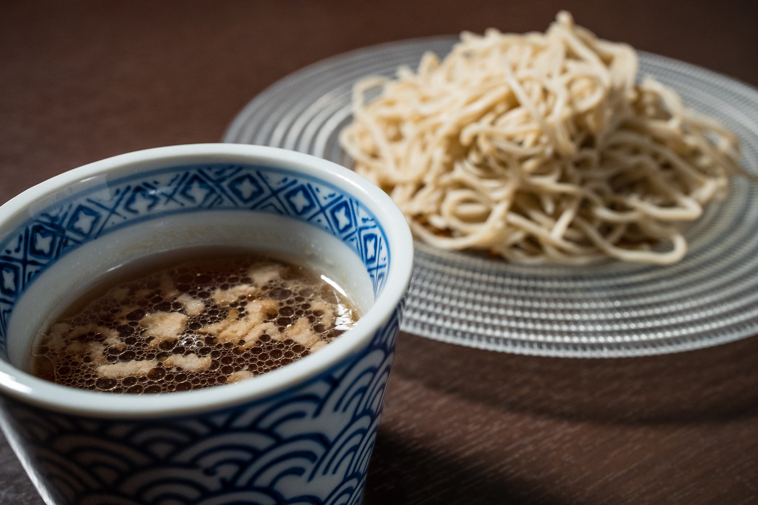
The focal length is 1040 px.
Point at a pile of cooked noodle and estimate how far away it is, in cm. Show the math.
Position in the image: (540, 148)
Edges: (342, 130), (737, 173)
Span in the image = √((737 − 342)² + (173 − 130)²) = 397 px
True span ≈ 15.0 cm
Depth = focal length × true span / span in the image = 1040 × 15.0 / 397 = 39.3 cm
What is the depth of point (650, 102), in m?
0.405
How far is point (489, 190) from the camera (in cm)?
38.8
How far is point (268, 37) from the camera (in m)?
0.513
